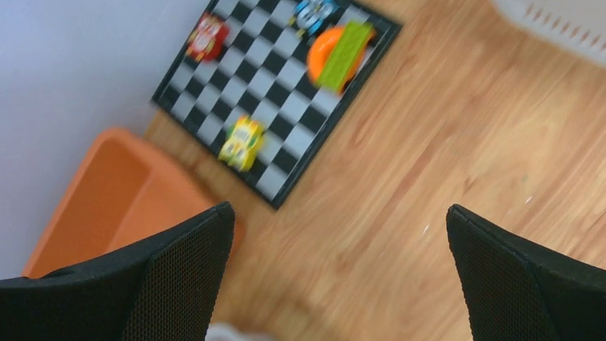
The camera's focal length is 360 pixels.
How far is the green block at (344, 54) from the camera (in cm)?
46.5
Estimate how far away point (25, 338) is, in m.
0.055
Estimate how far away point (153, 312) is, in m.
0.085
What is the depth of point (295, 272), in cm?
51.2
